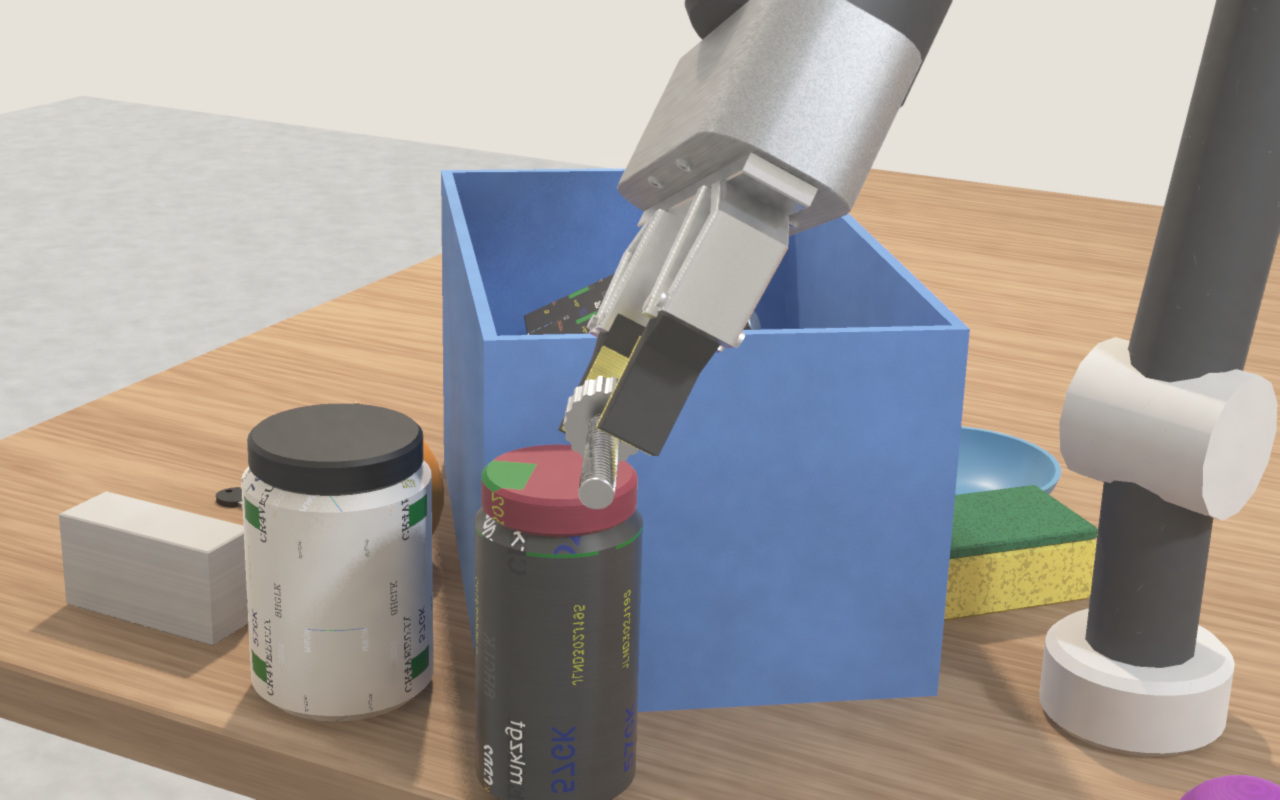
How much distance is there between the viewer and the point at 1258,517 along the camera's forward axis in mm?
1034

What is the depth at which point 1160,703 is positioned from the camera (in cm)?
77.5

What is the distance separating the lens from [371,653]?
0.785 meters

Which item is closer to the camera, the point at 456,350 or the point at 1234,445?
the point at 1234,445

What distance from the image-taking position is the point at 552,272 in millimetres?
1047

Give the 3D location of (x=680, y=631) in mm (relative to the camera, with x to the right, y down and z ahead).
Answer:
(17, 99, 802)

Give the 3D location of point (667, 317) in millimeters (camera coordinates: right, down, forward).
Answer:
(7, -21, 489)

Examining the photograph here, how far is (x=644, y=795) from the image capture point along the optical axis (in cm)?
75.0

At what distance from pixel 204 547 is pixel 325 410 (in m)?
0.093

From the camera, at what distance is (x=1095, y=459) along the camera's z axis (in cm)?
77.2

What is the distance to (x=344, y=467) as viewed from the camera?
75.7cm

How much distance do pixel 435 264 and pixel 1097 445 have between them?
2.597 ft

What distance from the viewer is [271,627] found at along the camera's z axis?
786 mm

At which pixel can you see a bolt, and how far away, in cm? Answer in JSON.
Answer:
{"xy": [594, 442], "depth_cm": 52.3}

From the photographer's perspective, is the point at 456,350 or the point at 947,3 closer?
the point at 947,3

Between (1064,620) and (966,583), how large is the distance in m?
0.077

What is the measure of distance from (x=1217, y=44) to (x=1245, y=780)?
28.7 centimetres

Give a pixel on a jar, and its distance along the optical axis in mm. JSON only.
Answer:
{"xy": [555, 630], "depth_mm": 700}

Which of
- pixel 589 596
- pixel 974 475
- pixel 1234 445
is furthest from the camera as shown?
pixel 974 475
